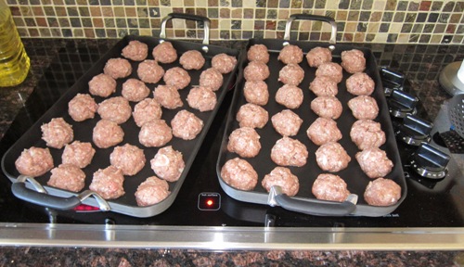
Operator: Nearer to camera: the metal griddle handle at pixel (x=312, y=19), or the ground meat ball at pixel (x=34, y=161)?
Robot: The ground meat ball
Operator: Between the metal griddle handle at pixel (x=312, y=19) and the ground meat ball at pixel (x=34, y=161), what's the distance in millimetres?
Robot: 593 millimeters
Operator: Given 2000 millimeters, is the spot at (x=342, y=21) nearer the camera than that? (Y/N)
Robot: Y
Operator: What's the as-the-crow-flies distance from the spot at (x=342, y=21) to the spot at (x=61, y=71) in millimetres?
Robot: 600 millimeters
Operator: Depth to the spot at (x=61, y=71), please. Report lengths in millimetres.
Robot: 1145 millimeters
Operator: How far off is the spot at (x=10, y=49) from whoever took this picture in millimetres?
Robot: 1095 millimeters
